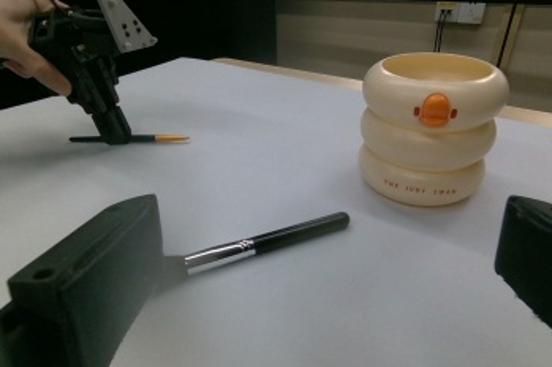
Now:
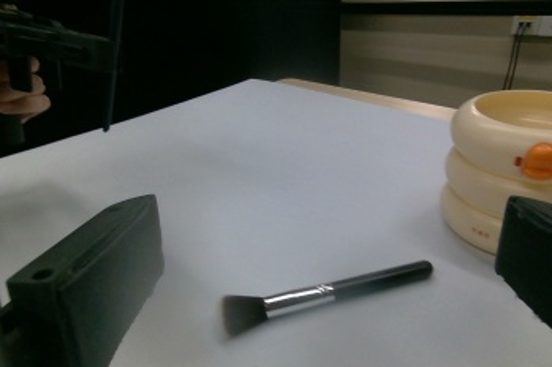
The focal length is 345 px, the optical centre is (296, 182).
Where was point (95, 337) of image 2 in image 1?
on the gripper
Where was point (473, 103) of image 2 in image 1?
[382, 63]
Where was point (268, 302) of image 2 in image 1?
[188, 260]
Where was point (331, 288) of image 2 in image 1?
[251, 242]
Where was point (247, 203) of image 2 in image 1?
[172, 173]
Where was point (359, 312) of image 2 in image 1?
[280, 262]
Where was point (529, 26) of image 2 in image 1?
[449, 13]
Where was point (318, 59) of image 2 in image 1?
[254, 41]
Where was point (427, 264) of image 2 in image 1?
[345, 215]
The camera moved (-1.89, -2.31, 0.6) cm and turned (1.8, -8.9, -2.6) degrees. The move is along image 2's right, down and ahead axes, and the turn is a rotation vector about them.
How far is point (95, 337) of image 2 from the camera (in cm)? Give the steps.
Match in image 1: it moves with the camera, so can't triangulate
Depth: about 6.2 cm
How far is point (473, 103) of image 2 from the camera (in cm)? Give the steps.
Match in image 1: (382, 63)
Lens distortion: small
Corrected for the turn = (382, 63) rotated by (-1.8, 8.9, 2.6) degrees = (446, 74)
Parallax in y = 74 - 103 = -29 px
Pixels from centre = 74 - 182 = -108 px
Depth = (focal length * move down - pixels from centre * move ahead) / parallax = (345 * (-2.31) - (-108) * 0.6) / (-29) = (-796.95 - (-64.8)) / (-29) = -732.15 / (-29) = 25.2 cm
